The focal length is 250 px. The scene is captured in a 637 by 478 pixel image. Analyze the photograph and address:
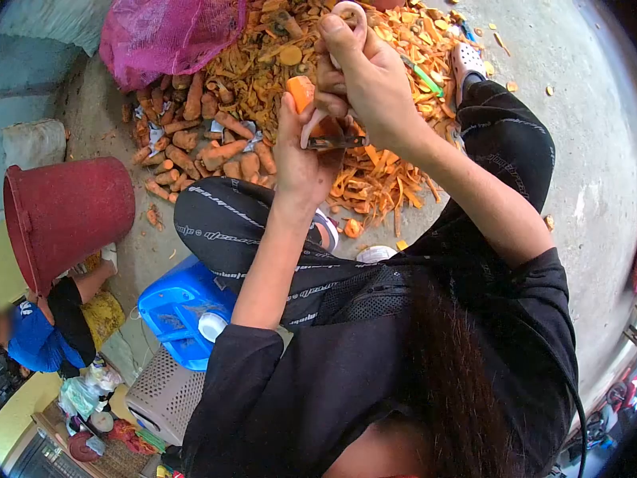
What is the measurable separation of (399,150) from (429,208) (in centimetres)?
52.6

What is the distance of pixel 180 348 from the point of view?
52.8 centimetres

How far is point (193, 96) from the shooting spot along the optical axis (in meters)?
0.546

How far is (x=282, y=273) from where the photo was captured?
11.58 inches

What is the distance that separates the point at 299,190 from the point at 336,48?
13.7cm

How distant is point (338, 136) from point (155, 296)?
0.509 metres

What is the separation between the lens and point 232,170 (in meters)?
0.641

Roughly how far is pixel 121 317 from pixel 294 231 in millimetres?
1393

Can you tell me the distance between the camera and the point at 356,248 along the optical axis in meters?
0.720

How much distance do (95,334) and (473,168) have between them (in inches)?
58.66

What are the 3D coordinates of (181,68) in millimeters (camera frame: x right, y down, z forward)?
(-315, -408, 406)

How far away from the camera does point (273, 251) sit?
0.270 metres

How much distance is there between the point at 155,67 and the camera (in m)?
0.402

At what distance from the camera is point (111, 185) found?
2.074 feet

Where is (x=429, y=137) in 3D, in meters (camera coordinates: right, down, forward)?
(0.092, -0.082, 0.173)

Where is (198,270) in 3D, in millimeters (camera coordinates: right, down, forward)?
(-245, 64, 457)

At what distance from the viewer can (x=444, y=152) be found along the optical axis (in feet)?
0.579
